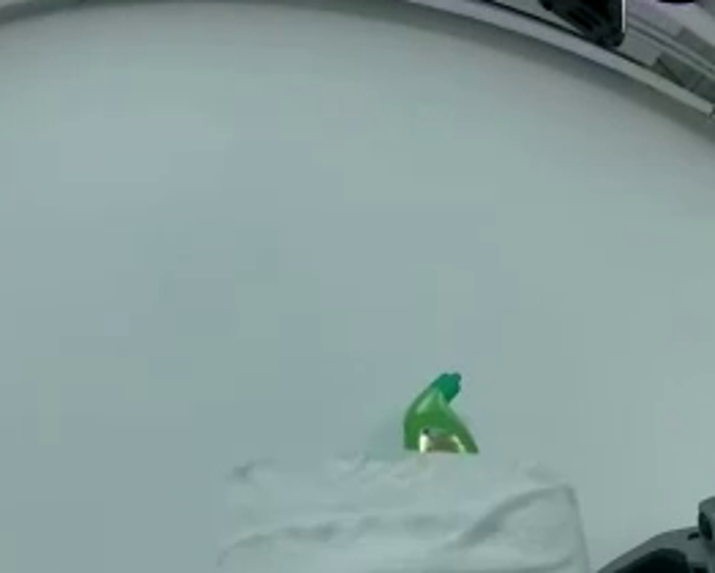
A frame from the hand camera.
* **the spot at (260,99) depth from viewpoint (centimeters):** 85.0
* **deeper of the spot at (710,113) and the spot at (151,105):** spot at (710,113)
* **the spot at (710,113) / the spot at (702,394) distance (centimeters):** 126.4
* **the spot at (541,66) depth estimate (centimeters):** 119.5
